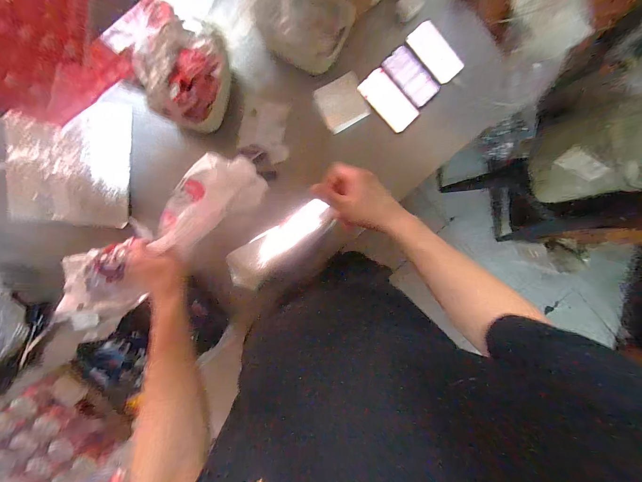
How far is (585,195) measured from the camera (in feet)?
3.203

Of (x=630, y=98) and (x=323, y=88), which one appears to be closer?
(x=323, y=88)

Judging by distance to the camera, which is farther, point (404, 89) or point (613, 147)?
point (613, 147)

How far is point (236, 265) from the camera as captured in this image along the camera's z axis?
0.588 metres

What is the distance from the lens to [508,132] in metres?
0.829

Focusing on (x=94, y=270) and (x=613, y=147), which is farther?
(x=613, y=147)

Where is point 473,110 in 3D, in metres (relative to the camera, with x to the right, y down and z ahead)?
(0.458, -0.391, 0.811)

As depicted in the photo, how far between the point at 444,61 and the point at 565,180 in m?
0.718

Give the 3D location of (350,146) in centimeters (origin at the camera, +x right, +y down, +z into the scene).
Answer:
(8.0, -25.3, 71.8)

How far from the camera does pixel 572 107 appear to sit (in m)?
0.981

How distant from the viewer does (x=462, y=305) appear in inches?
14.72

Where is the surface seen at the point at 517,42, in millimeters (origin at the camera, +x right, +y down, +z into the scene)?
(494, -497, 676)

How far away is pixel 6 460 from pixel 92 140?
76.5 centimetres

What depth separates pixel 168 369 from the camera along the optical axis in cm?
41.9

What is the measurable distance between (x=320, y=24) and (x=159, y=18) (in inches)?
14.19

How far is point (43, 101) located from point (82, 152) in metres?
0.445

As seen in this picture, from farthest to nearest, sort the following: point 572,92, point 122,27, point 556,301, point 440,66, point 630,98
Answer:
1. point 556,301
2. point 572,92
3. point 630,98
4. point 440,66
5. point 122,27

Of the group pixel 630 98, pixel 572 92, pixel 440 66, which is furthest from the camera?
pixel 572 92

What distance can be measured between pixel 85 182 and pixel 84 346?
417mm

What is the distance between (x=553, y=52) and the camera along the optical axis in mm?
655

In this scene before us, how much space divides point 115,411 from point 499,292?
0.826 m

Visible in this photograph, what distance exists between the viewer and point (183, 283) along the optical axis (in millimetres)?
465

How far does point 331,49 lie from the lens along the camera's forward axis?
635mm
